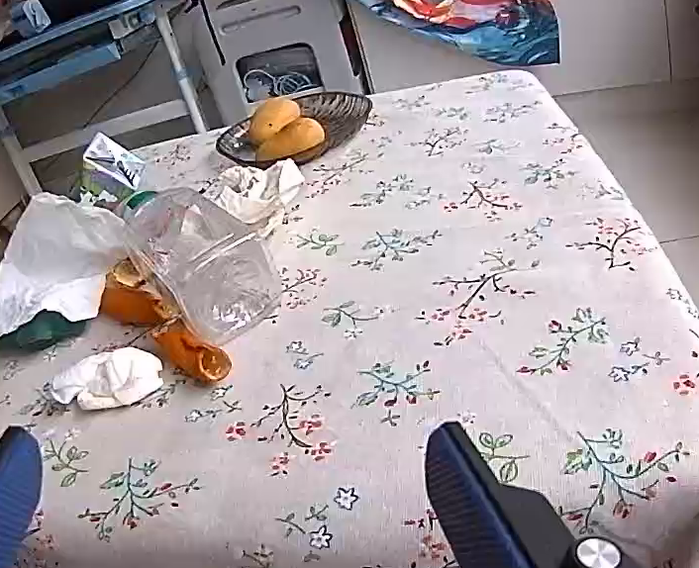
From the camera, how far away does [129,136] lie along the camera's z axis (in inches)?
65.93

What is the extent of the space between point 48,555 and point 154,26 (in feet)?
4.533

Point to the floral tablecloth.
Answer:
[432, 330]

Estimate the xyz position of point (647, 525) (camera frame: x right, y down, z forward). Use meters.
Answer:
(0.116, 0.089, 0.198)

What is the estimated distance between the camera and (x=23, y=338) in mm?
349

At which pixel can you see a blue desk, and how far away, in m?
[56, 51], 1.175 m

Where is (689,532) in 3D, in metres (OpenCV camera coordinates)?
(0.136, 0.093, 0.195)

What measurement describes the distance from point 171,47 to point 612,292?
1364mm

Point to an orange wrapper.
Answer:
(193, 354)

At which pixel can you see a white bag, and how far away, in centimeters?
[46,268], 39.8 centimeters

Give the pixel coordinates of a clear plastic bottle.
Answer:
[204,260]

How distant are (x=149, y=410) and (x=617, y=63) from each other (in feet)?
4.782

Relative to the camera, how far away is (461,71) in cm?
137.9

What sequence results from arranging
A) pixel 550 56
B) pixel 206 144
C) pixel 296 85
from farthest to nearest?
1. pixel 296 85
2. pixel 550 56
3. pixel 206 144

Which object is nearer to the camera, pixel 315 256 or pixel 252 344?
pixel 252 344

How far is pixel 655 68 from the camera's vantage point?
4.438ft

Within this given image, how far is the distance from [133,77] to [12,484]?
67.52 inches

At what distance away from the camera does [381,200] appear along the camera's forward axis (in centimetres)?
43.5

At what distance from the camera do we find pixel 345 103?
59.4 cm

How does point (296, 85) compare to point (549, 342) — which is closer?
point (549, 342)

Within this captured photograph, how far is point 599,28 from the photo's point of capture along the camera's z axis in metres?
1.310

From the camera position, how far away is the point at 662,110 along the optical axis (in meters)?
1.416
